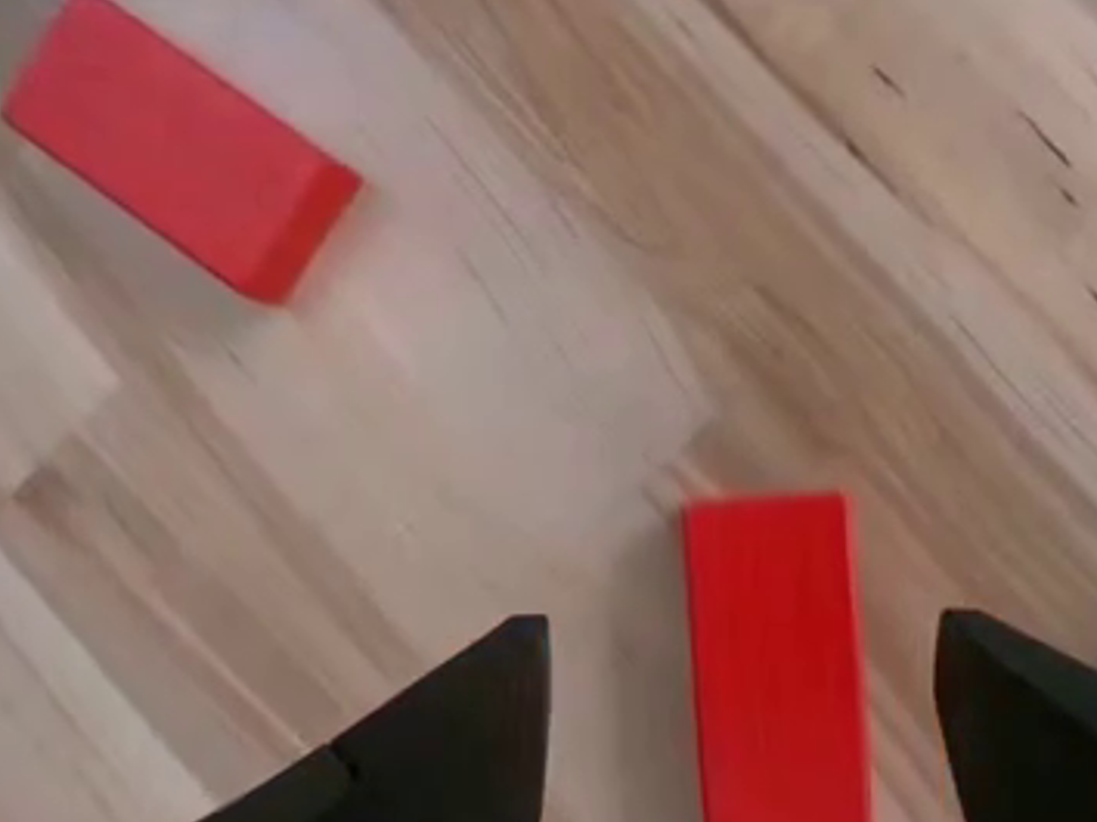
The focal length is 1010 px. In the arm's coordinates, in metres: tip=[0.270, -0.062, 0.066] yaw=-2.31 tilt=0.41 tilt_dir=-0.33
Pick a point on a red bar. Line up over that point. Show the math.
Red bar: at (773, 739)
Where the gripper would land: (786, 599)
Error right in the picture ≈ -0.002 m
Error up in the picture ≈ -0.023 m
Picture right, in the arm's axes = (cos(yaw), sin(yaw)) = (cos(-2.31), sin(-2.31)) = (-0.674, -0.739)
Picture up, in the arm's axes = (-sin(yaw), cos(yaw)) = (0.739, -0.674)
Move = error right × picture right + error up × picture up = -0.002 × (-0.674, -0.739) + (-0.023) × (0.739, -0.674) = (-0.016, 0.017) m
Goal = tip + move = (0.270, -0.062) + (-0.016, 0.017) = (0.254, -0.045) m
Length of the move = √((-0.016)² + 0.017²) = 0.023 m
Already lined up (within 0.02 m)? 0.023 ≥ 0.02, so no
